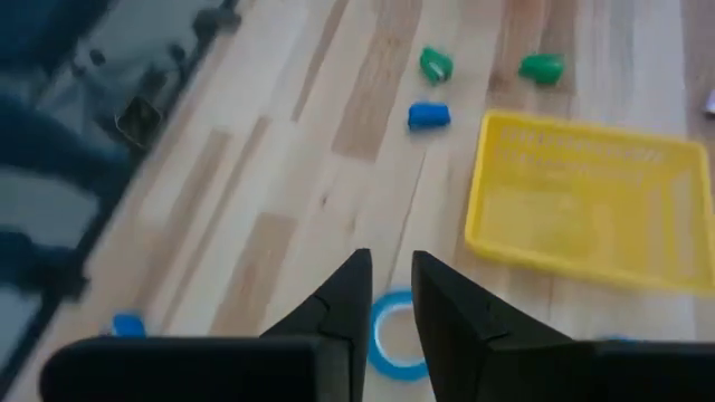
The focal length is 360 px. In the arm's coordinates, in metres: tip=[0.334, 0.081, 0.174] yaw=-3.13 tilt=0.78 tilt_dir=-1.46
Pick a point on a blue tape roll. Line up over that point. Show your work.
Blue tape roll: at (396, 300)
Spot straight below the gripper: (393, 325)
Offset right in the picture ≈ 0.002 m
Offset up in the picture ≈ 0.017 m
Picture right, in the arm's axes = (cos(yaw), sin(yaw)) = (cos(-3.13), sin(-3.13)) = (-1.000, -0.012)
Picture up, in the arm's axes = (-sin(yaw), cos(yaw)) = (0.012, -1.000)
Move = offset right × picture right + offset up × picture up = 0.002 × (-1.000, -0.012) + 0.017 × (0.012, -1.000) = (-0.002, -0.017) m
Target = tip + move = (0.334, 0.081) + (-0.002, -0.017) = (0.332, 0.064) m
Distance to move = √((-0.002)² + (-0.017)²) = 0.017 m
Lined up before moving (within 0.02 m)? 0.017 < 0.02, so yes
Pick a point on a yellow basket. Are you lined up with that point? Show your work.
Yellow basket: at (592, 202)
Spot straight below the gripper: (393, 325)
Offset right in the picture ≈ 0.169 m
Offset up in the picture ≈ 0.097 m
Picture right, in the arm's axes = (cos(yaw), sin(yaw)) = (cos(-3.13), sin(-3.13)) = (-1.000, -0.012)
Picture up, in the arm's axes = (-sin(yaw), cos(yaw)) = (0.012, -1.000)
Move = offset right × picture right + offset up × picture up = 0.169 × (-1.000, -0.012) + 0.097 × (0.012, -1.000) = (-0.168, -0.099) m
Target = tip + move = (0.334, 0.081) + (-0.168, -0.099) = (0.166, -0.018) m
Distance to move = √((-0.168)² + (-0.099)²) = 0.195 m
Lined up (within 0.02 m)? 0.195 ≥ 0.02, so no
